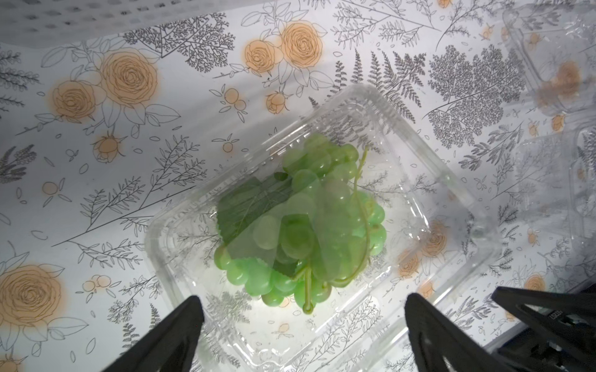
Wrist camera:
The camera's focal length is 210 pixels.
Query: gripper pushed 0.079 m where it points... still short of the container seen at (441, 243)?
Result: Yep.
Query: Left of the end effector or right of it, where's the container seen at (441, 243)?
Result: right
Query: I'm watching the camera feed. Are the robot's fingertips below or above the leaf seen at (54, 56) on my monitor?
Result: Below.
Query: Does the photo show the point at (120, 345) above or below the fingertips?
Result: Below.
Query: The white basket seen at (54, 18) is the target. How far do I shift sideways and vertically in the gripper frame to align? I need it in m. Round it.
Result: left: 0.18; up: 0.12
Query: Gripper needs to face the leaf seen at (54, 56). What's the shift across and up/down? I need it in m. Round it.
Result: left: 0.18; up: 0.10
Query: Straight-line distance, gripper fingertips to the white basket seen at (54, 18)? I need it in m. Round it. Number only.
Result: 0.25
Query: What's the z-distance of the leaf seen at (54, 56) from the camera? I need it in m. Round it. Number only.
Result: 0.15
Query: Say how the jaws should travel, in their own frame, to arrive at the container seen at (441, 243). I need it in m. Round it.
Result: right: 0.16; down: 0.08; forward: 0.12
